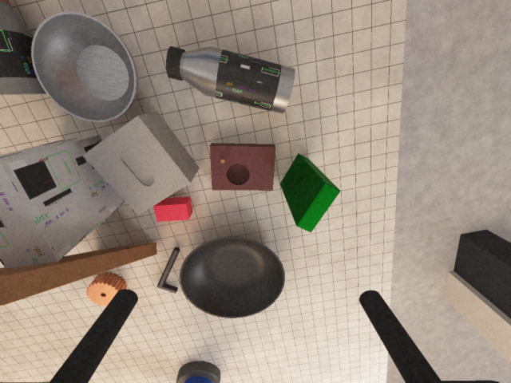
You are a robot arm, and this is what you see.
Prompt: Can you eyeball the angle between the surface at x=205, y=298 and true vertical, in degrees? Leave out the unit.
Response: 45

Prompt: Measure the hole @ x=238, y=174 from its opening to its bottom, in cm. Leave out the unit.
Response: 1.1

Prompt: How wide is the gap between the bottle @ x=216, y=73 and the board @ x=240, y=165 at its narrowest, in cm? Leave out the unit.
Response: 4.1

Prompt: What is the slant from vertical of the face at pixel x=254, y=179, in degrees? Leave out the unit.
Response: 89

